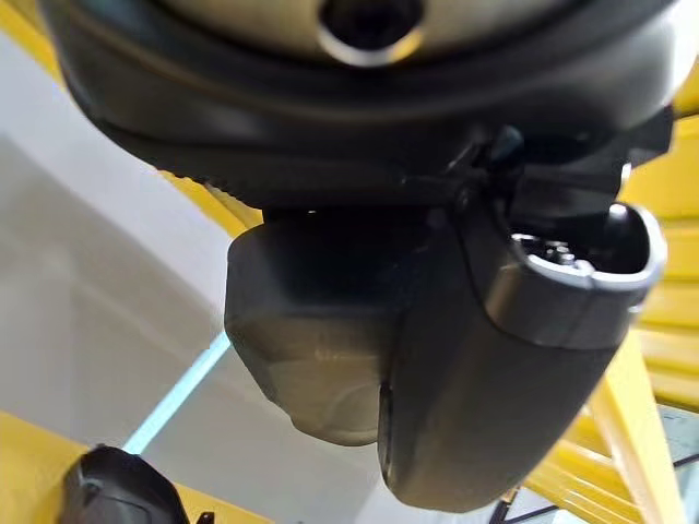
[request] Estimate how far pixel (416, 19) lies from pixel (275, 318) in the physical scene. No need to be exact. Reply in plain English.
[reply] Pixel (275, 318) and pixel (416, 19) sit about 3 inches from each other.
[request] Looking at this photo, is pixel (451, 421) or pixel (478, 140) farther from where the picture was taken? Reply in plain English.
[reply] Of pixel (451, 421) and pixel (478, 140), the one sitting further away is pixel (451, 421).
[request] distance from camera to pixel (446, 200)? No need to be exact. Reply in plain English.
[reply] From the lens, pixel (446, 200) is about 3 inches away.
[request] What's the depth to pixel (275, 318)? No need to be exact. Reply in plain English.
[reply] The range from the camera to pixel (275, 318) is 3 inches.
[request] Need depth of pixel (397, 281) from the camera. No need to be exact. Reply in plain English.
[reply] The image puts pixel (397, 281) at a depth of 3 inches.
